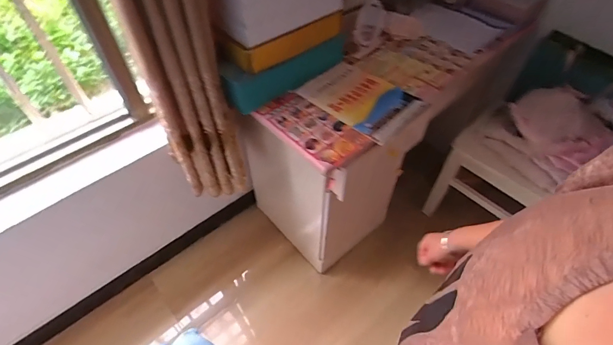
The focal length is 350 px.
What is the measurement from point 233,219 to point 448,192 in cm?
89.7

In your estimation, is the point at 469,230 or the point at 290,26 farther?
the point at 290,26

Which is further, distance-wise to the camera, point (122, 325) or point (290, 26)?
point (122, 325)

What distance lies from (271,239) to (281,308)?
0.355 meters

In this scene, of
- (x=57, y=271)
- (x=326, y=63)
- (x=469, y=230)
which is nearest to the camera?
(x=469, y=230)

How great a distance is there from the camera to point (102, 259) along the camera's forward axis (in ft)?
4.086

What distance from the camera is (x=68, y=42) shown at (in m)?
2.030

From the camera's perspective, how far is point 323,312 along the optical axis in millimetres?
1314

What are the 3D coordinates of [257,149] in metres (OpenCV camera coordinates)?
(-0.186, -0.087, 1.330)

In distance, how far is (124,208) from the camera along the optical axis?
119.3 centimetres

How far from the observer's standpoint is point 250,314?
4.190 ft

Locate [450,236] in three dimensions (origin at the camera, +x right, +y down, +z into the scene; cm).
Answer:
(24.9, 11.1, 61.0)

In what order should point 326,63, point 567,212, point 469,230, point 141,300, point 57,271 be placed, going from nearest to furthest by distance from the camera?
1. point 567,212
2. point 469,230
3. point 326,63
4. point 57,271
5. point 141,300

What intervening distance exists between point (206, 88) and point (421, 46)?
2.340ft

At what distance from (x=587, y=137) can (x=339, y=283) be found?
95.2cm

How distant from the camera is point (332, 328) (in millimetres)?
1289

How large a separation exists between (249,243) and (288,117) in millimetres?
809

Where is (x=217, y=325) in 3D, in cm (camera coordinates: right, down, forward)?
(-32.1, 55.3, 127.1)

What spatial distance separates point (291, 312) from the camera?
4.285 feet

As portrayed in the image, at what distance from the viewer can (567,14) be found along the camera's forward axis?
1.191 meters

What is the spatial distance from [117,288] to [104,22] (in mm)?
919

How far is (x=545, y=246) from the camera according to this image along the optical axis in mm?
251
